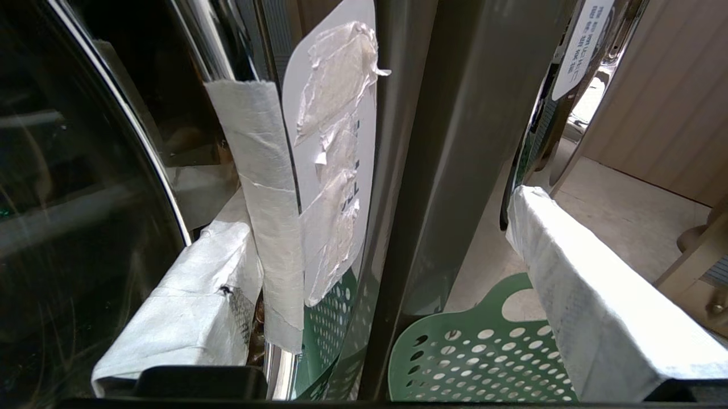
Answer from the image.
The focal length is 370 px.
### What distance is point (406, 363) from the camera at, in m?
0.367 meters

